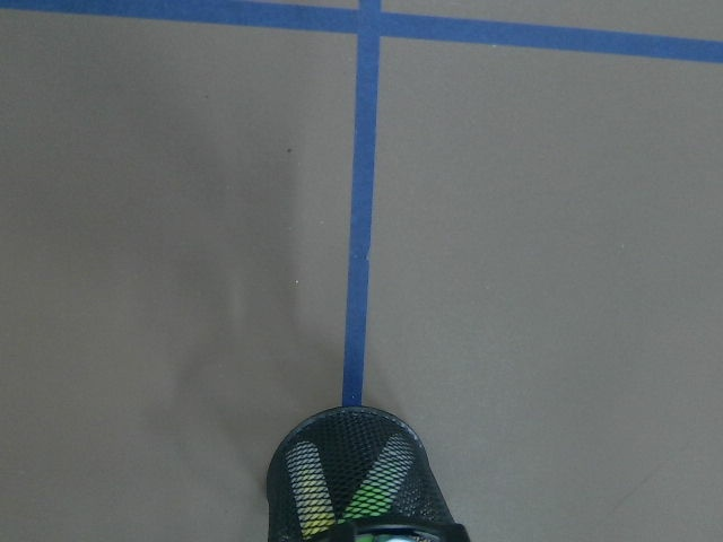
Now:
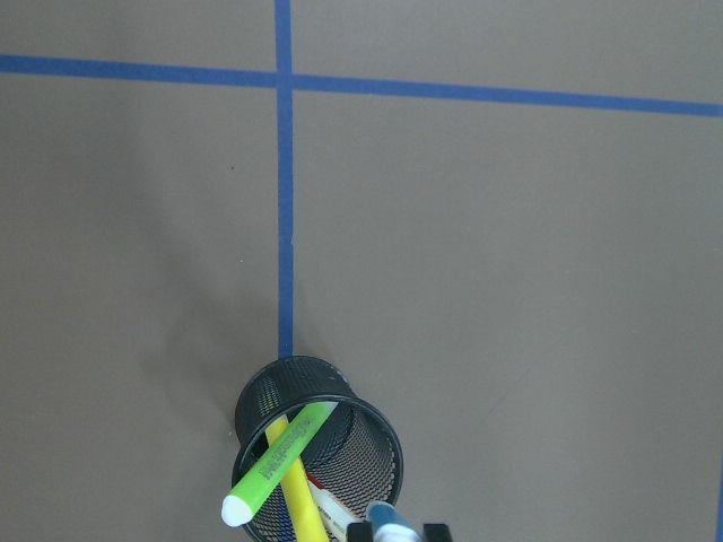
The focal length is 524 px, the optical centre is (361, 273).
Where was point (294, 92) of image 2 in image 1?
[382, 39]
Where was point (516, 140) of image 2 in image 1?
[704, 118]
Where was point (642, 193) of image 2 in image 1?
out of view
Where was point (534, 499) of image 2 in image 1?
out of view
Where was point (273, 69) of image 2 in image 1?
[354, 5]
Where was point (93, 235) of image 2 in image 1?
[96, 240]
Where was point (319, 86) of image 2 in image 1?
[419, 31]
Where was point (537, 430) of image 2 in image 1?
[685, 522]
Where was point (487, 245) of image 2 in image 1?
[645, 270]
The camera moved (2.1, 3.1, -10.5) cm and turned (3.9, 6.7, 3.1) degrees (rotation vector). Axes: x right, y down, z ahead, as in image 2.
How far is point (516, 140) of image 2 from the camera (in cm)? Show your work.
Same point in image 1: (704, 118)
Lens distortion: small
Corrected for the turn = (704, 118) rotated by (-3.9, -6.7, -3.1) degrees = (610, 149)
Shift in x = 610 − 516 = 94 px
Pixels from centre = 610 − 361 = 249 px
Depth = (focal length × move right − pixels from centre × move ahead) / shift = (524 × 2.1 − 249 × (-10.5)) / 94 = (1100.4 − (-2614.5)) / 94 = 3714.9 / 94 = 39.5 cm
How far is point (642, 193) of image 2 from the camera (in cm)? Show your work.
Same point in image 1: out of view, so can't triangulate
Estimated depth ≈ 42.1 cm
